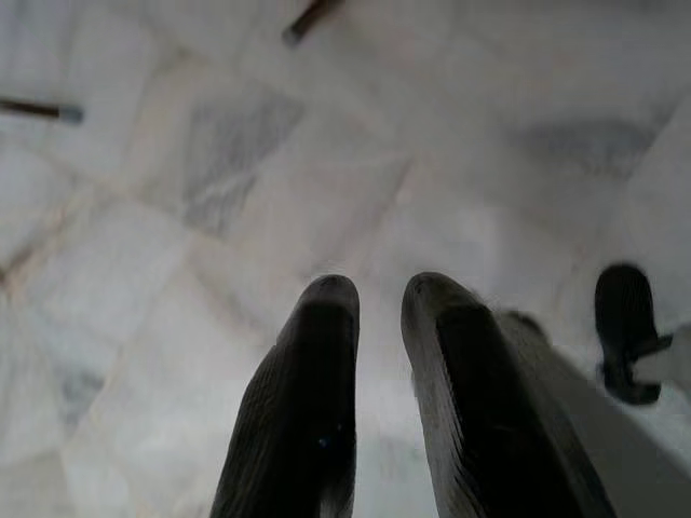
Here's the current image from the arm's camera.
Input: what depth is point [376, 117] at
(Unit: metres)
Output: 0.678
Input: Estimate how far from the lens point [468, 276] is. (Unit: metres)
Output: 0.660
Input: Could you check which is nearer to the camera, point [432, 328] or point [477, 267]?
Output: point [432, 328]
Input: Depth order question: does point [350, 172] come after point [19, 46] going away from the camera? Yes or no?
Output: No.
